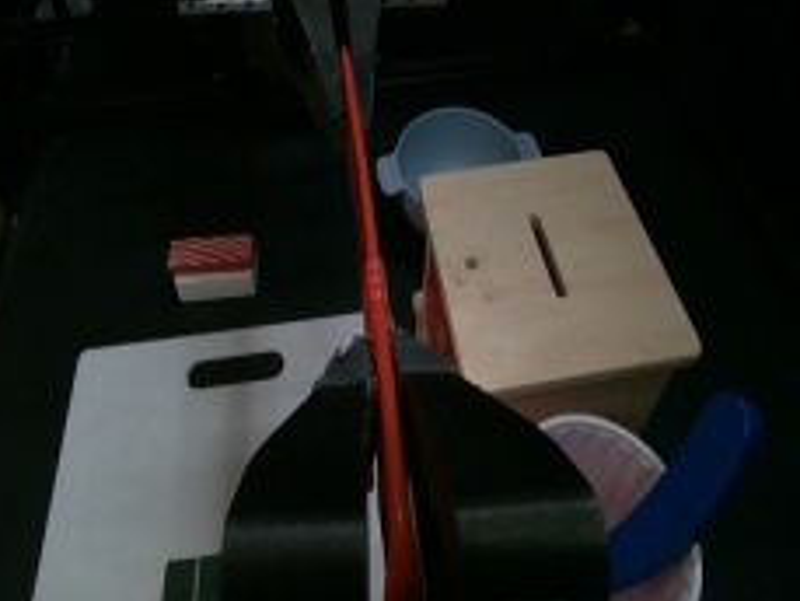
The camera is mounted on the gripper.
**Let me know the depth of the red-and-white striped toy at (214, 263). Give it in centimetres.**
Depth: 49 centimetres.

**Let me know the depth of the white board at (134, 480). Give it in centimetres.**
Depth: 41 centimetres.

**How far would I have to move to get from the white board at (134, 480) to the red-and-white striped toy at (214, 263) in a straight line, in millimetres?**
155 millimetres

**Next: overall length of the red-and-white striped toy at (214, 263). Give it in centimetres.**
I'd put the red-and-white striped toy at (214, 263) at 8 centimetres.

